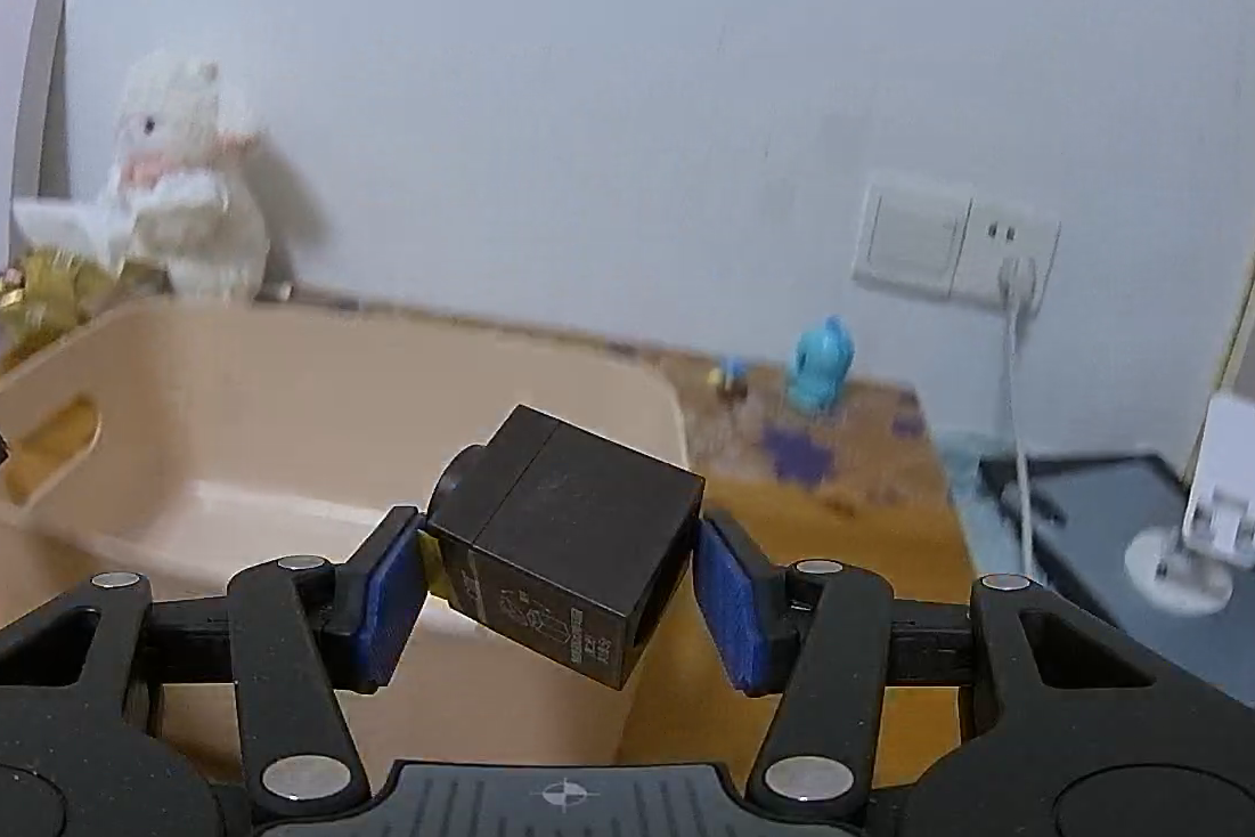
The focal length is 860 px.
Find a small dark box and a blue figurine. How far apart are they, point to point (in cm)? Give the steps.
Small dark box: pixel (565, 533), depth ≈ 12.8 cm
Blue figurine: pixel (825, 348), depth ≈ 62.6 cm
Offset in the image plane ≈ 20.2 cm
Depth offset = 62.6 − 12.8 = 49.8 cm
Total distance = √(offset in the image plane² + depth offset²) = √(20.2² + 49.8²) = 53.7 cm
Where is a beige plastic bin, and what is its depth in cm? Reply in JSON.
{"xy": [255, 430], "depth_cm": 45.7}
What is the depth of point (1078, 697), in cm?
6.1
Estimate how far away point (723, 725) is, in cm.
35.3
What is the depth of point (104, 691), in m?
0.07
